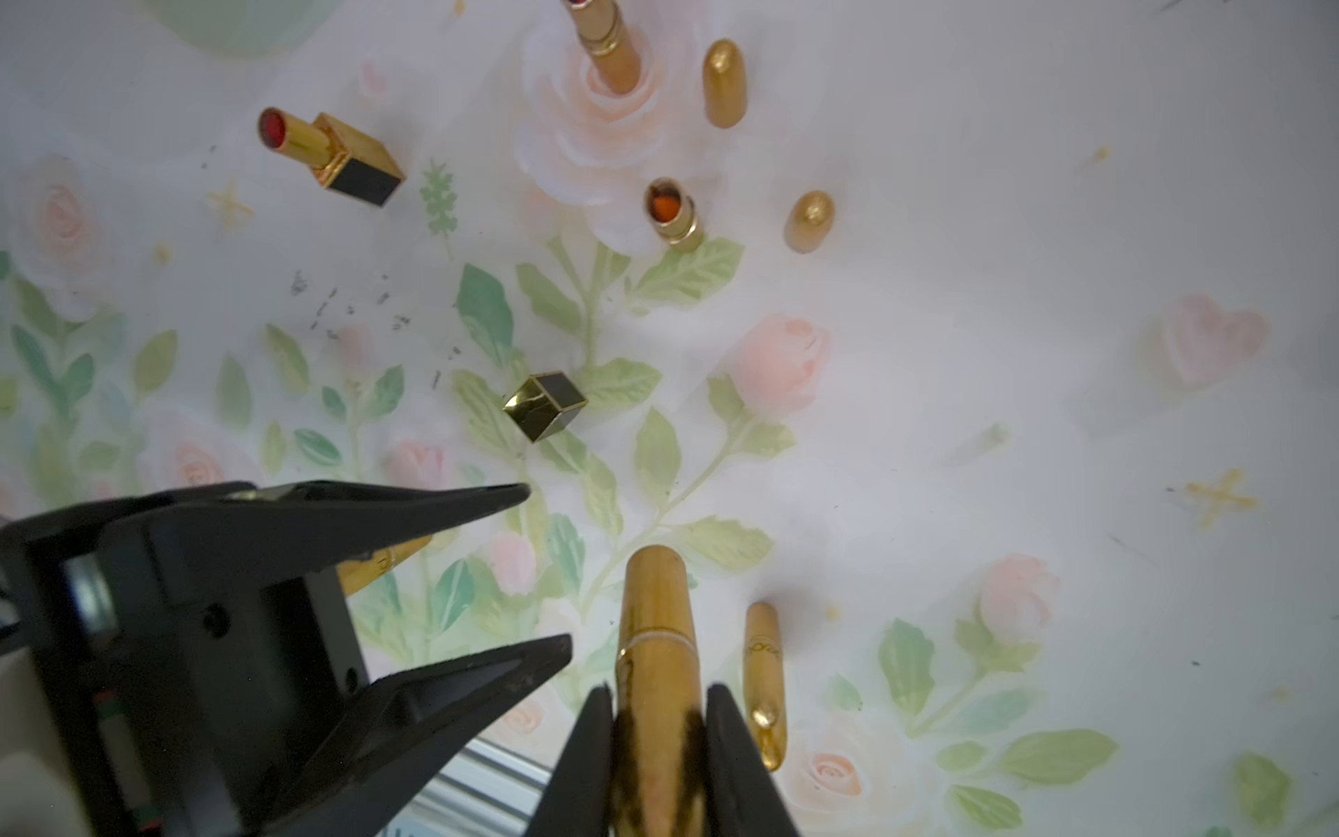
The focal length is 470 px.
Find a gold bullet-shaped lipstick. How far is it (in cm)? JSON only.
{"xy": [657, 794], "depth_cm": 7.3}
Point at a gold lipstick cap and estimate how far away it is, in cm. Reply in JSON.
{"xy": [722, 68], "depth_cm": 18.5}
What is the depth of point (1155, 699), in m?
0.233
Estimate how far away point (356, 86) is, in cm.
25.1
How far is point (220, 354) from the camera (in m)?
0.299
